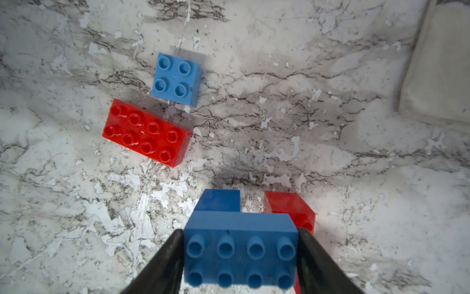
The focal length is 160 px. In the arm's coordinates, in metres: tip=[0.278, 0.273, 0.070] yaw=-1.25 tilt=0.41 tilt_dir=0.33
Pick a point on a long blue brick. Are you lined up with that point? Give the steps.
Long blue brick: at (219, 200)
Going straight down, the gripper lands at: (237, 240)
Error right in the picture ~ -0.014 m
Error up in the picture ~ 0.011 m
Picture right, in the arm's axes = (cos(yaw), sin(yaw)) = (cos(-1.25), sin(-1.25)) = (0.315, -0.949)
Picture up, in the arm's axes = (-sin(yaw), cos(yaw)) = (0.949, 0.315)
Move = error right * picture right + error up * picture up = -0.014 * (0.315, -0.949) + 0.011 * (0.949, 0.315) = (0.006, 0.017) m
Target = tip + move = (0.278, 0.273) + (0.006, 0.017) = (0.284, 0.290) m
Length of the move = sqrt(0.006**2 + 0.017**2) = 0.018 m
Lined up (within 0.02 m)? 0.018 < 0.02, so yes
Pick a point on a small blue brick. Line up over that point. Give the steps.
Small blue brick: at (178, 72)
Going straight down, the gripper lands at: (237, 240)
Error right in the picture ~ -0.048 m
Error up in the picture ~ 0.102 m
Picture right, in the arm's axes = (cos(yaw), sin(yaw)) = (cos(-1.25), sin(-1.25)) = (0.315, -0.949)
Picture up, in the arm's axes = (-sin(yaw), cos(yaw)) = (0.949, 0.315)
Move = error right * picture right + error up * picture up = -0.048 * (0.315, -0.949) + 0.102 * (0.949, 0.315) = (0.082, 0.078) m
Target = tip + move = (0.278, 0.273) + (0.082, 0.078) = (0.360, 0.351) m
Length of the move = sqrt(0.082**2 + 0.078**2) = 0.113 m
Lined up to begin with (within 0.02 m)? 0.113 >= 0.02, so no
